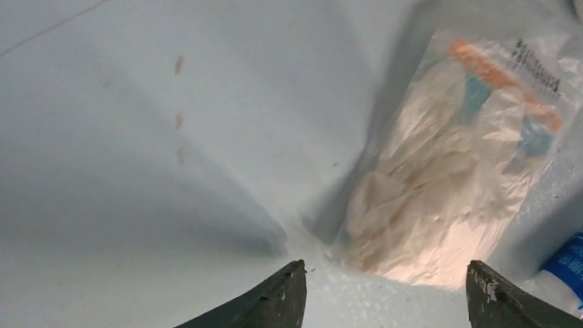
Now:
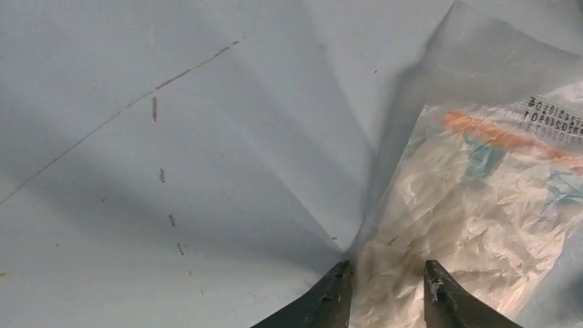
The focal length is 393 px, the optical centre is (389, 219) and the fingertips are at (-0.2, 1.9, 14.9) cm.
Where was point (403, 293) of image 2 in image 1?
[399, 229]
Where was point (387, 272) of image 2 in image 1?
[386, 205]
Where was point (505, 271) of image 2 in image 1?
[484, 209]
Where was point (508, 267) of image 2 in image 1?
[486, 205]
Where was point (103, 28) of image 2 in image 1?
out of view
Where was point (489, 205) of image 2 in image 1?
[476, 139]
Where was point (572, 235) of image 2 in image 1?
[532, 185]
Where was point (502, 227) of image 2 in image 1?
[483, 163]
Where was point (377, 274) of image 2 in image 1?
[375, 206]
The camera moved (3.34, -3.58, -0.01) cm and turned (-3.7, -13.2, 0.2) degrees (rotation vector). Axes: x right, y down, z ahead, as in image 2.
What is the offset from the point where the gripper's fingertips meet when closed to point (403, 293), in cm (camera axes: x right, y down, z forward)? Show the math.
In image 1: (399, 229)
Lens distortion: small
Without the rotation = (399, 229) rotated by (3.7, 13.2, -0.2) degrees = (492, 203)
Shift in y = 203 - 293 = -90 px
Pixels from centre = 203 - 219 = -16 px
Depth = (focal length × move down - pixels from centre × move ahead) / shift = (393 × (-3.58) - (-16) × (-0.01)) / (-90) = (-1406.94 - 0.16) / (-90) = -1407.1 / (-90) = 15.6 cm
Right of the camera = (x - centre x) × depth / focal length = (403 - 389) × 15.6 / 393 = 0.6 cm
Down from the camera = (y - centre y) × depth / focal length = (293 - 219) × 15.6 / 393 = 2.9 cm
From the fingertips = (right, down, depth) - fingertips = (0.6, 2.9, 15.6) - (-0.2, 1.9, 14.9) = (0.8, 1.0, 0.7) cm
Between the fingers? maybe
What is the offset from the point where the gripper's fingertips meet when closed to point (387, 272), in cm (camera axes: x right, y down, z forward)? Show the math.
In image 1: (386, 205)
Lens distortion: small
Without the rotation = (386, 205) rotated by (3.7, 13.2, -0.2) degrees = (478, 179)
Shift in y = 179 - 272 = -93 px
Pixels from centre = 179 - 219 = -40 px
Depth = (focal length × move down - pixels from centre × move ahead) / shift = (393 × (-3.58) - (-40) × (-0.01)) / (-93) = (-1406.94 - 0.4) / (-93) = -1407.34 / (-93) = 15.1 cm
Right of the camera = (x - centre x) × depth / focal length = (387 - 389) × 15.1 / 393 = -0.1 cm
Down from the camera = (y - centre y) × depth / focal length = (272 - 219) × 15.1 / 393 = 2.0 cm
From the fingertips = (right, down, depth) - fingertips = (-0.1, 2.0, 15.1) - (-0.2, 1.9, 14.9) = (0.1, 0.1, 0.2) cm
Between the fingers? yes
